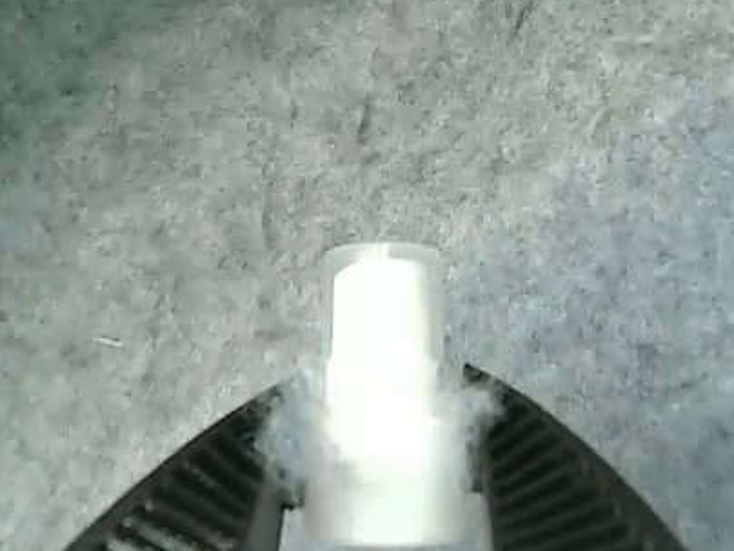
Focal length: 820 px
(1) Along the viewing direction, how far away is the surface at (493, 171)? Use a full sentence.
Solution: Along the camera's viewing axis, the surface at (493, 171) is 7.2 in out.
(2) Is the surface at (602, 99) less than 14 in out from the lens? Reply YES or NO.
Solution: YES
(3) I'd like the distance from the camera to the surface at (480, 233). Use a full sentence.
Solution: From where the picture was taken, the surface at (480, 233) is about 7.3 in away.
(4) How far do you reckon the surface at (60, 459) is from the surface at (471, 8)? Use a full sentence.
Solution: The distance from the surface at (60, 459) to the surface at (471, 8) is 5.8 in.
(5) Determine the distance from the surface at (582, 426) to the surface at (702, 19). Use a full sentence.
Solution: The real-world distance between the surface at (582, 426) and the surface at (702, 19) is approximately 3.6 in.
